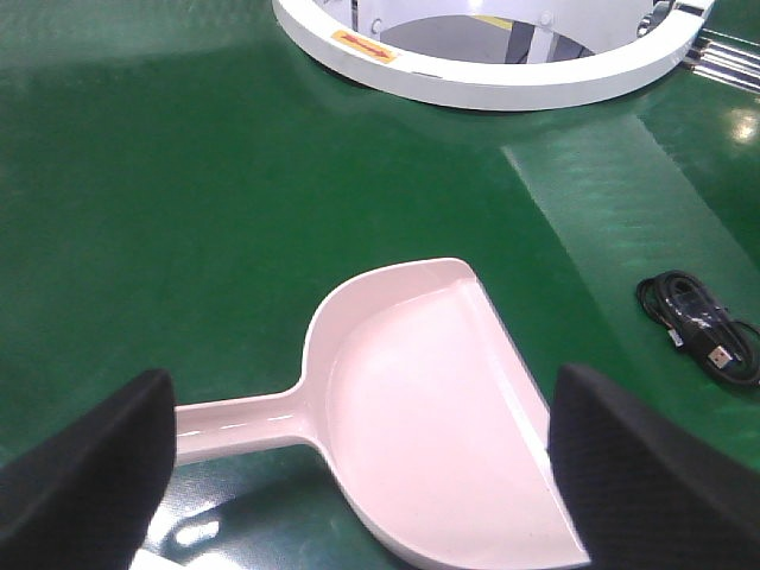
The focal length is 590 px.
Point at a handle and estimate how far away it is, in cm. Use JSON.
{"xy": [222, 428], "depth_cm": 32.5}
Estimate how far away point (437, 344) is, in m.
0.440
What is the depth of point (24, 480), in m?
0.076
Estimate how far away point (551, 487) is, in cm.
37.4
